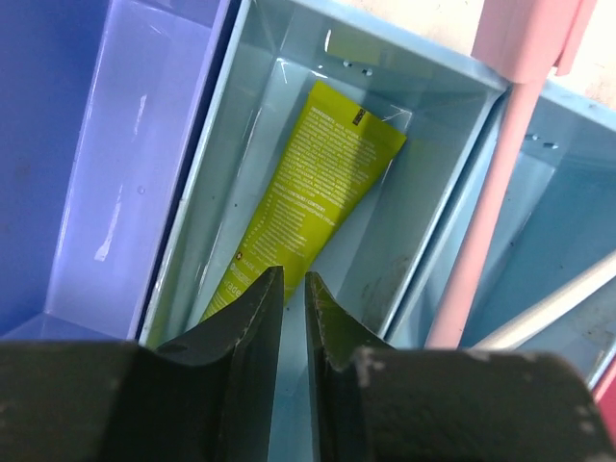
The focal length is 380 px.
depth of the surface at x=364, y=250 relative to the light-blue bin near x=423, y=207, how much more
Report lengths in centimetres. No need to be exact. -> 5
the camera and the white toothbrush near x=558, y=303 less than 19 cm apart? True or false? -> True
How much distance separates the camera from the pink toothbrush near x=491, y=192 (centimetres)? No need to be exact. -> 11
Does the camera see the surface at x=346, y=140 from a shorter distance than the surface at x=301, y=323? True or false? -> True
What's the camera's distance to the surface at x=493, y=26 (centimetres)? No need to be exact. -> 9
